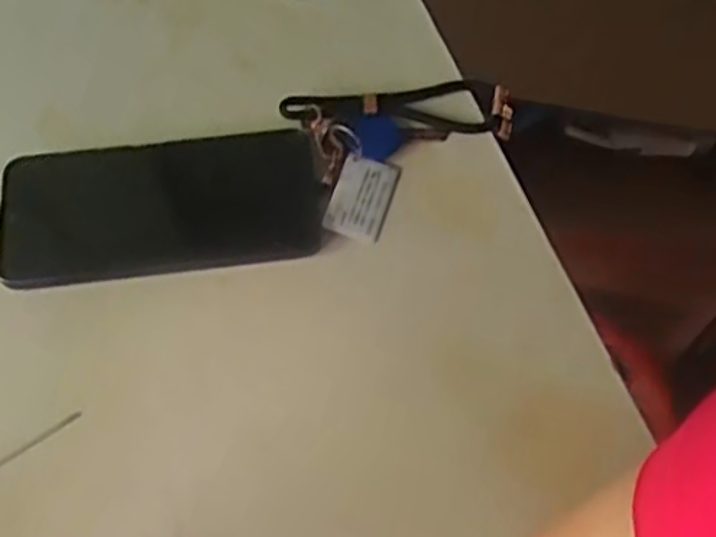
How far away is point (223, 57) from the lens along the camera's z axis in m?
0.49

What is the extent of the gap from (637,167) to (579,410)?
2.031ft

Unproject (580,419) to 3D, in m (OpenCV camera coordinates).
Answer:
(0.106, 0.071, 0.386)

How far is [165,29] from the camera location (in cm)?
50.6

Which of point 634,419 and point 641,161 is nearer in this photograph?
point 634,419

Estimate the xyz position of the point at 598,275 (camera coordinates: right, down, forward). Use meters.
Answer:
(0.287, 0.009, 0.963)

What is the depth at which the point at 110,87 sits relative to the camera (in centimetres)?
49.5

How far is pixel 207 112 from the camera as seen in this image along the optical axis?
478mm

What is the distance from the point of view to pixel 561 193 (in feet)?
2.96

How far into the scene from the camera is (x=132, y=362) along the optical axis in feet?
1.31

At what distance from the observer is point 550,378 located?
40.0 centimetres

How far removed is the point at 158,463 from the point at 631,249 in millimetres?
684

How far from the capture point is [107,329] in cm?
40.9

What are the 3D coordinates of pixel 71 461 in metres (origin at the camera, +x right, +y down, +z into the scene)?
(-0.133, 0.089, 0.384)

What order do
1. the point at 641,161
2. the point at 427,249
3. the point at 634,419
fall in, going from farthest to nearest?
the point at 641,161, the point at 427,249, the point at 634,419

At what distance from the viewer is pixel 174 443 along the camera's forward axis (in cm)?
38.5

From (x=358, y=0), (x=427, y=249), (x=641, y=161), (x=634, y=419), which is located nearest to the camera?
(x=634, y=419)

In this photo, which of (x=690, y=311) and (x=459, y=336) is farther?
(x=690, y=311)

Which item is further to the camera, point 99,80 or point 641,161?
point 641,161

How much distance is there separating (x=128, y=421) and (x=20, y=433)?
50mm

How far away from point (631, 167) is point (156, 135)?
2.088 ft

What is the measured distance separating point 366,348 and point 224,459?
8.6cm

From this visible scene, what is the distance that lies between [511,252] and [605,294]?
1.938 feet
